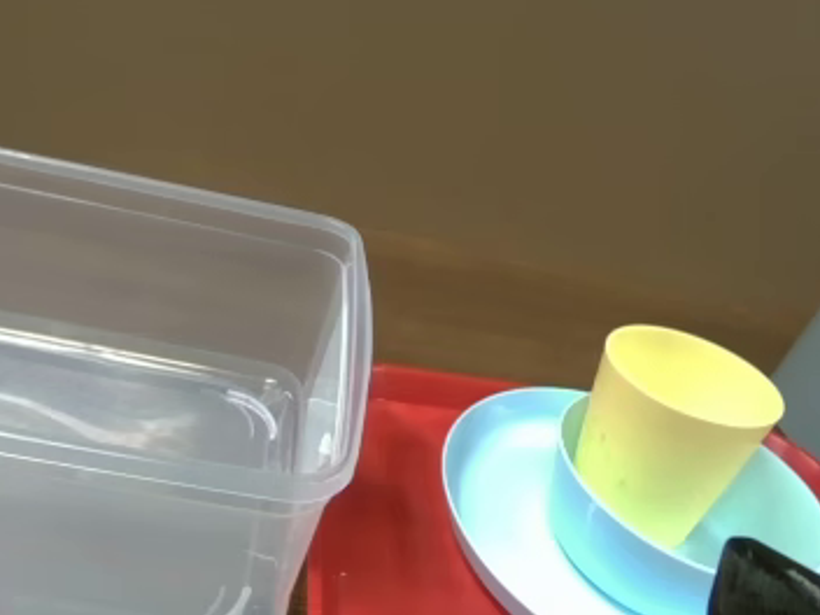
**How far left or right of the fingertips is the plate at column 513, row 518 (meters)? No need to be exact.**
0.08 right

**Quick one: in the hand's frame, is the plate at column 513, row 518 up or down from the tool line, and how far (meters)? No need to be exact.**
0.17 down

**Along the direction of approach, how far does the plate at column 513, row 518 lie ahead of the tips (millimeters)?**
204

